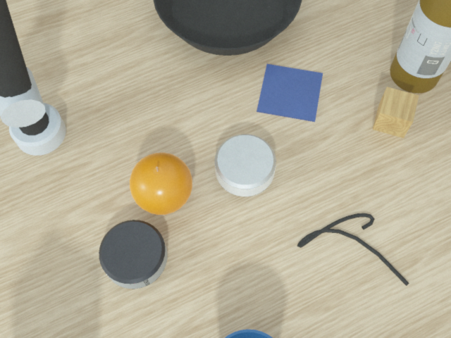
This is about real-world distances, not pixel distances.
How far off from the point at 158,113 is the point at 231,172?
0.163 metres

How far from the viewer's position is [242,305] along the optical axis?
27.40 inches

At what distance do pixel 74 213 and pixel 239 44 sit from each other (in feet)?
1.211

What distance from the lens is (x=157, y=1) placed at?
0.870m

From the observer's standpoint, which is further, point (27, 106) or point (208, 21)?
point (208, 21)

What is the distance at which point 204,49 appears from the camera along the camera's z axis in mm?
848

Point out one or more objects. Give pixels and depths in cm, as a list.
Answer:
- cube (395, 112): 76.6 cm

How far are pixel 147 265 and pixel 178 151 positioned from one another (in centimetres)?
18.5

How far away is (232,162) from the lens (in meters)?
0.747

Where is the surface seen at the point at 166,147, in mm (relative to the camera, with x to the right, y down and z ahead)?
(-86, -31, 798)

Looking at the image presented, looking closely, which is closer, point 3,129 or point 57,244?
point 57,244

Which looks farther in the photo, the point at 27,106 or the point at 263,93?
the point at 263,93

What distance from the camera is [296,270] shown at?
0.716 meters

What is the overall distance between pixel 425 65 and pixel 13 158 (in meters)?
0.607

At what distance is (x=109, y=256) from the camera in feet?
2.264

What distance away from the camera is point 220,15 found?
90.0cm

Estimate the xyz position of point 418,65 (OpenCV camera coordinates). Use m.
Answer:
(0.276, -0.149, 0.779)

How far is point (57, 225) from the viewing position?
0.746m
